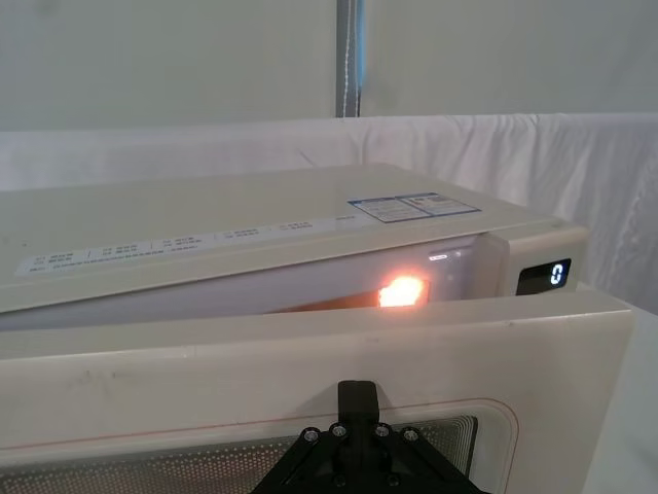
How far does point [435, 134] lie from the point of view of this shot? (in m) about 0.653 metres
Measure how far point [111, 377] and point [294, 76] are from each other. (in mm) about 727 millimetres
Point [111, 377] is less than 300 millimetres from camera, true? yep
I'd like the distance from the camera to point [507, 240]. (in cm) about 27.2 centimetres
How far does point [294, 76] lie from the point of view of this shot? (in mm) about 780 millimetres
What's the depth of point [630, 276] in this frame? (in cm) about 103.6 centimetres
